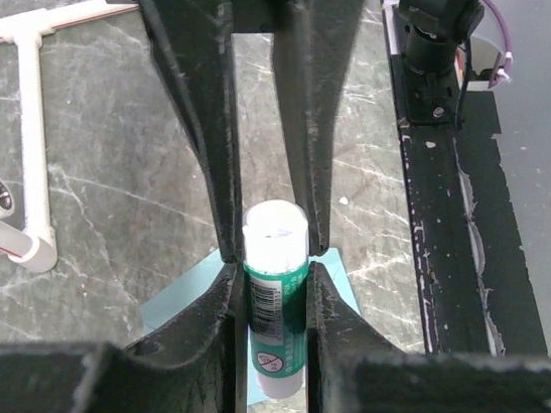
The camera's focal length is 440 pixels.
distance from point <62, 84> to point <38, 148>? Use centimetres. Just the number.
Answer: 12.1
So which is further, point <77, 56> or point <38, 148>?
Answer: point <77, 56>
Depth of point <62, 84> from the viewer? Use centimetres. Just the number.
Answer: 61.9
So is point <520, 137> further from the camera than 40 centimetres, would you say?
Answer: Yep
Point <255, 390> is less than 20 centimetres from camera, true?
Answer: Nope
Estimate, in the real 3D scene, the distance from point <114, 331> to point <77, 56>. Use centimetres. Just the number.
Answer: 40.3
